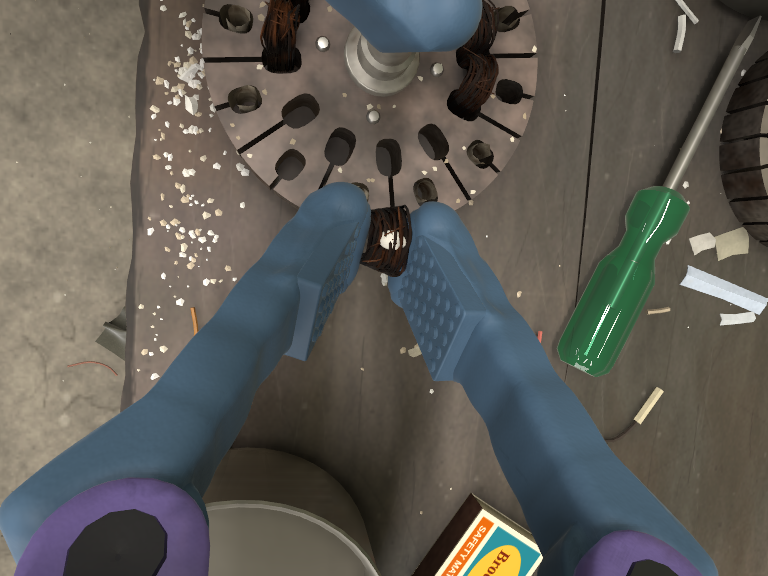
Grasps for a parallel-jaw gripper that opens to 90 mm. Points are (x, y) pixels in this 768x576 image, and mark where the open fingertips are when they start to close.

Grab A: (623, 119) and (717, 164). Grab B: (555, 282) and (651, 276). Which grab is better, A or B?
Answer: B

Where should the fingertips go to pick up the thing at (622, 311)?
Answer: [[523, 296], [660, 328]]

